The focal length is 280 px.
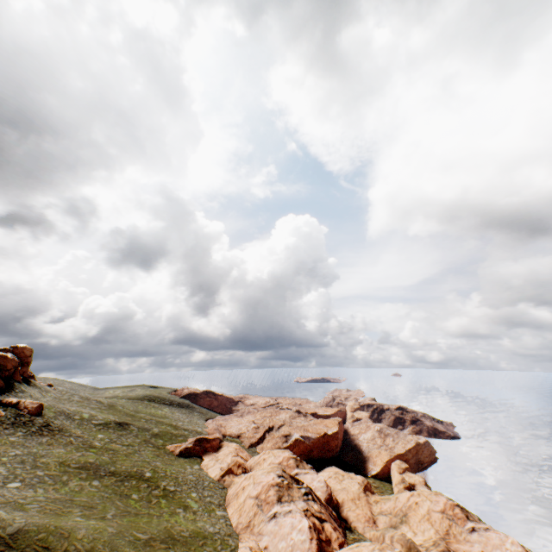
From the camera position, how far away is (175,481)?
38750 millimetres

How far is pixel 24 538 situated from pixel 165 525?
1326 centimetres

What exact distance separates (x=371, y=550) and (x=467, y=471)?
72.5 m

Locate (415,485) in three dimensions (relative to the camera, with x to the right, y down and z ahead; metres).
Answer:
(30.82, 46.27, 61.06)

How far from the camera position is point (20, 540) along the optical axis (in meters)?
18.5

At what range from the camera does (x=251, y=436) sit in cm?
7069

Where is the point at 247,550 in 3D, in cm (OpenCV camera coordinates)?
(-291, 2762, 2775)

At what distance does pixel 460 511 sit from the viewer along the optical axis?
4094 centimetres

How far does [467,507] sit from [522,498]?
48.2 ft

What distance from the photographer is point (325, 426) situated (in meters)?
78.1

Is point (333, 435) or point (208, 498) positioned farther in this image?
point (333, 435)

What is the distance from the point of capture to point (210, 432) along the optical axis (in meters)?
69.1

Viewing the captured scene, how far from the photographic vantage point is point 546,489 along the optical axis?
65062mm

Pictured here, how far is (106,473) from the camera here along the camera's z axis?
116ft

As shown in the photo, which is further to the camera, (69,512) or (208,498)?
(208,498)

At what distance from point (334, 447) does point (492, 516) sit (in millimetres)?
33900

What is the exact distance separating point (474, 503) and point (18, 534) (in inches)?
3124

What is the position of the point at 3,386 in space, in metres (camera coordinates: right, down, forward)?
(-45.14, 18.38, 45.78)

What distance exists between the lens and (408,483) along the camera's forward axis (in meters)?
60.5

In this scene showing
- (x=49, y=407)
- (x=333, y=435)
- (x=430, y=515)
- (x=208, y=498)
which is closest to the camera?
(x=208, y=498)

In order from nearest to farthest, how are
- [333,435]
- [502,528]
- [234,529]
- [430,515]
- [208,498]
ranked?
[234,529], [208,498], [430,515], [502,528], [333,435]

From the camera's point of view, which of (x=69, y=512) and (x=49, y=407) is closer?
(x=69, y=512)

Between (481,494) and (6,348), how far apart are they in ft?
355
